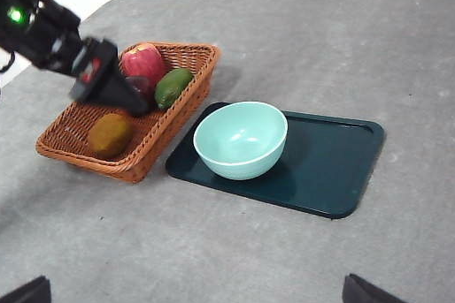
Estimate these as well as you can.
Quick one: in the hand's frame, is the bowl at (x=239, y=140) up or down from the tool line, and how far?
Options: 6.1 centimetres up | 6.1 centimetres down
6.1 centimetres down
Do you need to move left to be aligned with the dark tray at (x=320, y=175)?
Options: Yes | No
No
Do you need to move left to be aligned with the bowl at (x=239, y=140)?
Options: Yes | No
No
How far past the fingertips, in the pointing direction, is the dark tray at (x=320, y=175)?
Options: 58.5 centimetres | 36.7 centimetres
36.7 centimetres
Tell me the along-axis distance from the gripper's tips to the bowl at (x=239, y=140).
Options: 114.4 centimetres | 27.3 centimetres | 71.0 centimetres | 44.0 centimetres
44.0 centimetres
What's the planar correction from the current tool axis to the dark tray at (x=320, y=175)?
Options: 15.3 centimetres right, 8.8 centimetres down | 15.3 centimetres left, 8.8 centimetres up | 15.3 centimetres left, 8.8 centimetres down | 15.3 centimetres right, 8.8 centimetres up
15.3 centimetres right, 8.8 centimetres down
